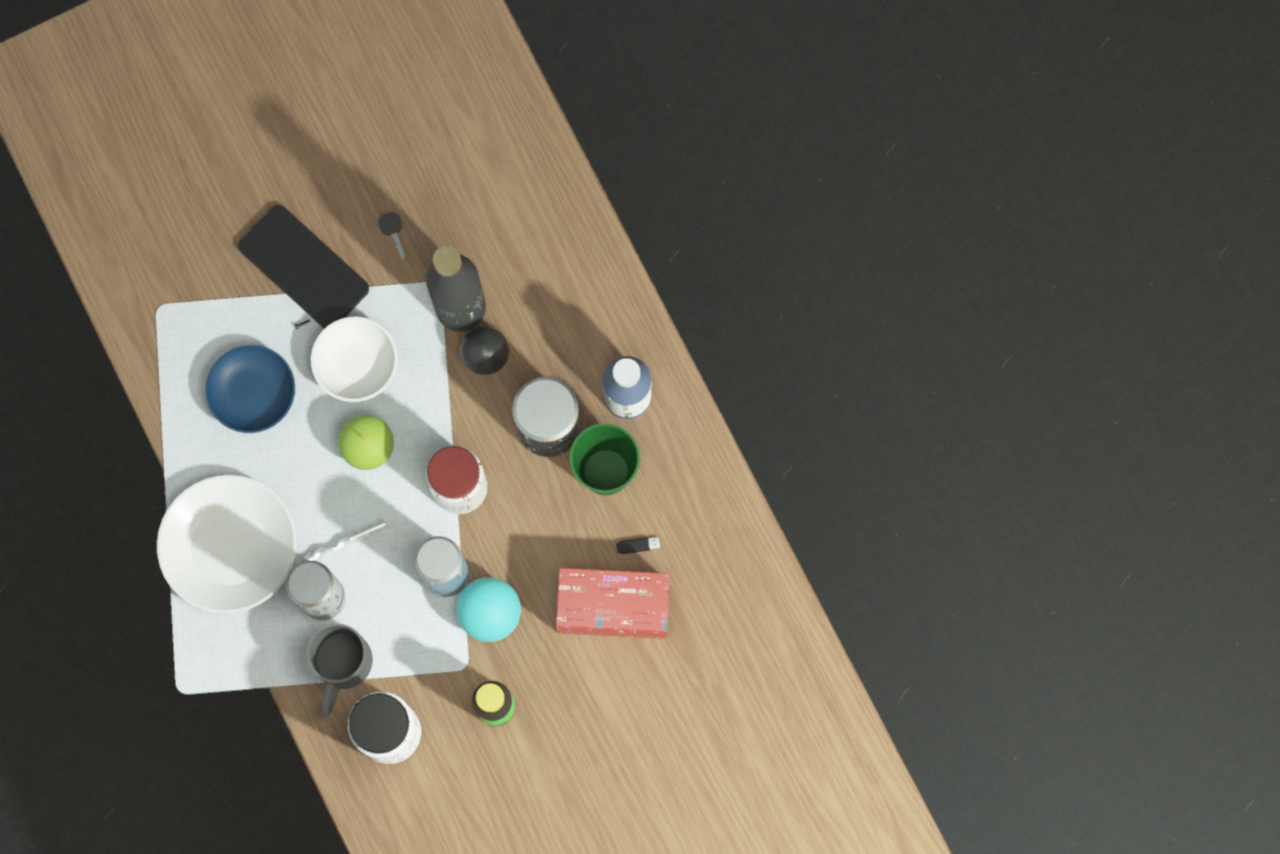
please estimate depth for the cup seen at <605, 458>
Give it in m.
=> about 3.22 meters
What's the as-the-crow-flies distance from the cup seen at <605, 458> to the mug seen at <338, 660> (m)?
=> about 0.38 meters
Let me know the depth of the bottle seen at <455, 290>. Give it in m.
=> about 3.09 meters
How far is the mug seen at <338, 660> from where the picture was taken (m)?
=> about 3.18 meters
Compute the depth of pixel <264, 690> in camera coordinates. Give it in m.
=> about 3.86 meters
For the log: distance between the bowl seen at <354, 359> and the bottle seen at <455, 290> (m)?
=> about 0.21 meters
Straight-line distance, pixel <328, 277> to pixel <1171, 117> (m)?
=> about 1.38 meters
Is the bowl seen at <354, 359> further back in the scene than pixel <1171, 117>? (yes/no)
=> no
